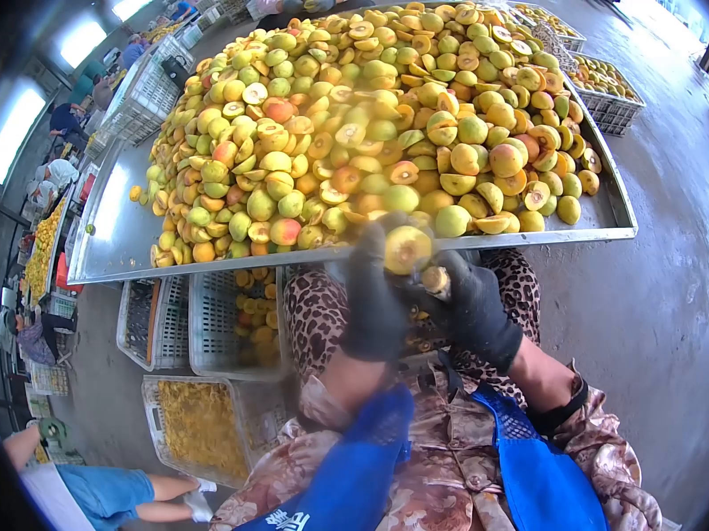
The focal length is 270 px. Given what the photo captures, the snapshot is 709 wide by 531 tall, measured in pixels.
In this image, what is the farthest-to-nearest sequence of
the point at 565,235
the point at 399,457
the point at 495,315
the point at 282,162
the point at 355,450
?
the point at 282,162 > the point at 565,235 > the point at 495,315 > the point at 355,450 > the point at 399,457

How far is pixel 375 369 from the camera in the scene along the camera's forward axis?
1.007ft

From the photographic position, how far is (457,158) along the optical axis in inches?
16.83

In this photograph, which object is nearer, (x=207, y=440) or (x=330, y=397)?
(x=330, y=397)

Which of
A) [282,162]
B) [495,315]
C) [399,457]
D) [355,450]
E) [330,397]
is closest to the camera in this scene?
[399,457]

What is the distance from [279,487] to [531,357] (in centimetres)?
29.8

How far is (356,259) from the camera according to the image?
294mm

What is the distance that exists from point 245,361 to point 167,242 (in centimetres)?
52.7

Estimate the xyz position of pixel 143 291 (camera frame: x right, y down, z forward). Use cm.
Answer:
(-86.4, 10.0, 85.5)

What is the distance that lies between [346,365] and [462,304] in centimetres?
14.9

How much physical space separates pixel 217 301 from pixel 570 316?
1.232 m

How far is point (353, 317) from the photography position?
0.297 meters

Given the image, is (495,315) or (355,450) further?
(495,315)

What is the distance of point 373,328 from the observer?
0.292m

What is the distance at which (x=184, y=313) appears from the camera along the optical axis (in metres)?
0.930

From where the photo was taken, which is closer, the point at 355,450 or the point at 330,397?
the point at 355,450

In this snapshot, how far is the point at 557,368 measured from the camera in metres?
0.239

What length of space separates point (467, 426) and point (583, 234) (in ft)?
1.366

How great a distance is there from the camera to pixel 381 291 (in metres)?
0.287

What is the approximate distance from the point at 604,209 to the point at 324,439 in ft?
2.323

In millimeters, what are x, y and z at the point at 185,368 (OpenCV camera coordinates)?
(-741, 437, 949)

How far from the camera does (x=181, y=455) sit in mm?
699

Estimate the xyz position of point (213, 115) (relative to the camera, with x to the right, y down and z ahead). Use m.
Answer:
(-0.358, -0.368, 0.533)
